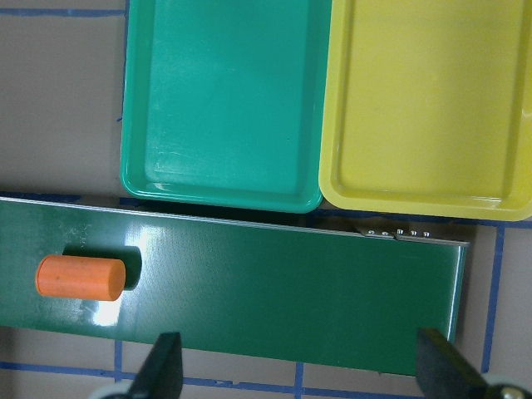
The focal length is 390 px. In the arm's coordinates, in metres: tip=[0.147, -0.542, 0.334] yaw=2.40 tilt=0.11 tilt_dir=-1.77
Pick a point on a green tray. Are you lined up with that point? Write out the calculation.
Green tray: at (224, 91)
Where the gripper would land: (294, 248)
Gap right in the image ≈ -0.082 m
Gap up in the image ≈ 0.190 m
Image right, in the arm's axes = (cos(yaw), sin(yaw)) = (cos(2.40), sin(2.40)) = (-0.737, 0.675)
Image up, in the arm's axes = (-sin(yaw), cos(yaw)) = (-0.675, -0.737)
Move = gap right × image right + gap up × image up = -0.082 × (-0.737, 0.675) + 0.190 × (-0.675, -0.737) = (-0.068, -0.195) m
Goal = tip + move = (0.147, -0.542) + (-0.068, -0.195) = (0.079, -0.737) m
Length of the move = √((-0.068)² + (-0.195)²) = 0.207 m
Lined up (within 0.02 m)? 0.207 ≥ 0.02, so no
